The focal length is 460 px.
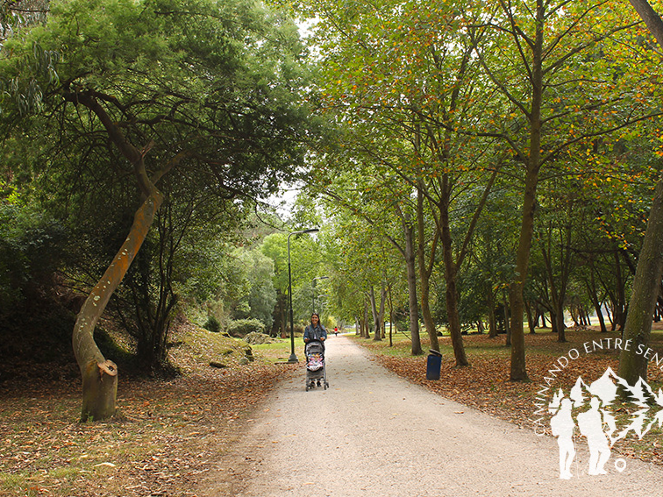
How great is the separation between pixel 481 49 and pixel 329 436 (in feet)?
38.5

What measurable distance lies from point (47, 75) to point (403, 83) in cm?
711

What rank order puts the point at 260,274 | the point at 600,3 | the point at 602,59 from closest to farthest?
the point at 600,3 → the point at 602,59 → the point at 260,274

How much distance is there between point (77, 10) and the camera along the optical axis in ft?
28.6

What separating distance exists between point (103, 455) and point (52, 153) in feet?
32.7

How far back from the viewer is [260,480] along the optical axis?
5058 mm

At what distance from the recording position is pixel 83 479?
520 centimetres

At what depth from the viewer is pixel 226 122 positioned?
12953mm

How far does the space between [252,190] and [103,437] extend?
882cm

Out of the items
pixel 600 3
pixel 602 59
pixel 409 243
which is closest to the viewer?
pixel 600 3

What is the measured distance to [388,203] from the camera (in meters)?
14.3

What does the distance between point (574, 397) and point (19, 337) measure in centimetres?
1461

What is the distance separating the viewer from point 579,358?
16.6 m

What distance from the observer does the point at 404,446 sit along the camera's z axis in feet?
19.7

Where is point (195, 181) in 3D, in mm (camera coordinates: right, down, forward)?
(-4346, -2156, 14839)

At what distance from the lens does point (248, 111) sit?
1199 centimetres

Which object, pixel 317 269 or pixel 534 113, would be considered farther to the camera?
pixel 317 269

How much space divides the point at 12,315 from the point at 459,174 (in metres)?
13.5

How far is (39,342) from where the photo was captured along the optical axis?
14082 mm

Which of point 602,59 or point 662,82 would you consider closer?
point 662,82

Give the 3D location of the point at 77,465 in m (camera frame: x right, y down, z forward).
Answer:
(-3.09, 2.64, 5.71)

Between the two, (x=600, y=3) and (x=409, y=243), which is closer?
(x=600, y=3)

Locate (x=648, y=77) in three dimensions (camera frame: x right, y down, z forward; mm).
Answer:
(7066, -3811, 10128)
